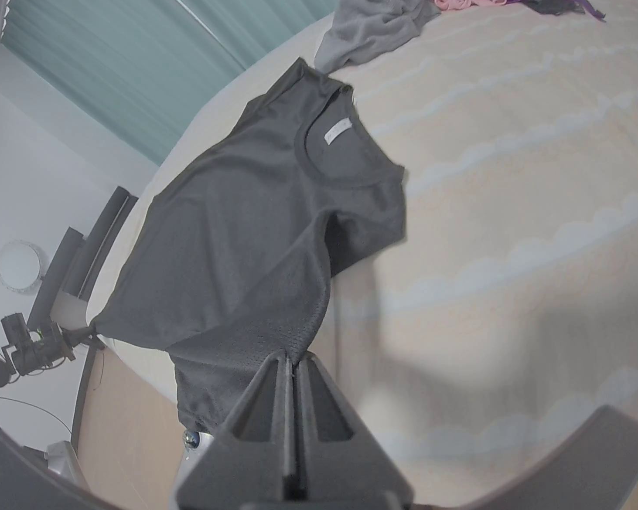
The camera is separated from the spot at pixel (417, 198) by 15 centimeters.
The depth gap between the spot at pixel (458, 253) and the farther spot at pixel (280, 100) is 22 centimeters.
Of the pair the spot at pixel (293, 70) and the spot at pixel (182, 127), the one farther out is the spot at pixel (182, 127).
The camera's distance to the spot at pixel (100, 212) is greater than its distance to the spot at pixel (399, 393) by 149 centimeters.
The spot at pixel (458, 253) and the spot at pixel (417, 198) sit about 5 centimeters from each other.
The straight-line distance between the spot at pixel (293, 70) and the spot at pixel (100, 212) is 247 centimeters.
The distance separating the spot at pixel (182, 127) and the spot at pixel (280, 100) is roughly 202 centimeters.
